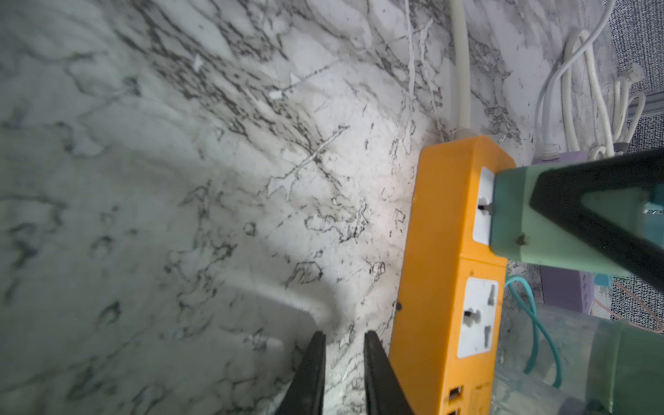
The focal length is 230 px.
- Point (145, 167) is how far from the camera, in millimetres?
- Around 62 mm
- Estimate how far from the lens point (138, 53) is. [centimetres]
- Around 6.0 cm
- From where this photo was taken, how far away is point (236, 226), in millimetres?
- Around 75 mm
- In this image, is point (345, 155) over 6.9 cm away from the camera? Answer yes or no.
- Yes
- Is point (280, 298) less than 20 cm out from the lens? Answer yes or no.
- Yes
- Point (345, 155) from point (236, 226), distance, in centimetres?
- Around 5.0 cm
